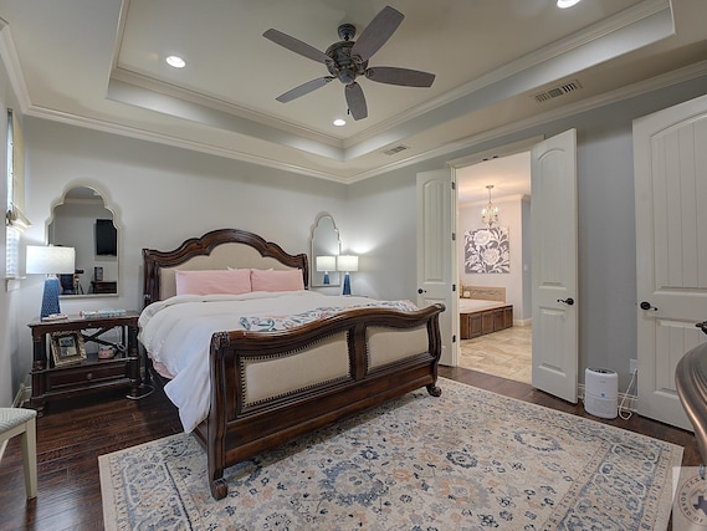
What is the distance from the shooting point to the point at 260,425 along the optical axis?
6.38 feet

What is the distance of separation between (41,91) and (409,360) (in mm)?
3924

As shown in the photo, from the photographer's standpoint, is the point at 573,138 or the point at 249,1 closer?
the point at 249,1

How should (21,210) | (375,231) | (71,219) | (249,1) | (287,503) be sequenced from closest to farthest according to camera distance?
(287,503) < (249,1) < (21,210) < (71,219) < (375,231)

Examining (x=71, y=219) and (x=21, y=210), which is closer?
(x=21, y=210)

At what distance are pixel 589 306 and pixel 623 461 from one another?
1.38m

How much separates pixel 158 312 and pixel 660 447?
393 centimetres

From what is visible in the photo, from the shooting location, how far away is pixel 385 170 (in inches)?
200

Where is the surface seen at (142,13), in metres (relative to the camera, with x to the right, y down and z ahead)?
(-1.47, -1.76, 2.34)

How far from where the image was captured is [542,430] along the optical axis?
2.51m

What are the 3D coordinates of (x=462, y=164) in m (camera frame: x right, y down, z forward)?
(1.31, -1.21, 4.14)

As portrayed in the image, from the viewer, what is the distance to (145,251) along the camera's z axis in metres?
3.65

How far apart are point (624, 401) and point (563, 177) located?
6.46 ft

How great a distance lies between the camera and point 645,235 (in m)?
2.72

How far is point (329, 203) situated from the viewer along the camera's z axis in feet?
18.0

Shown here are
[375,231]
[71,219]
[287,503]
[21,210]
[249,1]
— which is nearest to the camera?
[287,503]

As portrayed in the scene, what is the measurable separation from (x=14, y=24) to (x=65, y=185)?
5.17 ft

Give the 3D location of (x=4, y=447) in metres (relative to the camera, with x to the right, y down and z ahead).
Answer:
(-2.27, 1.18, 2.17)

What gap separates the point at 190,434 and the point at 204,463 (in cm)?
33

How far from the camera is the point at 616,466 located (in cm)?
206

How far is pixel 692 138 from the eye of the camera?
2502 millimetres

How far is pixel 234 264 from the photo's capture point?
14.0 feet
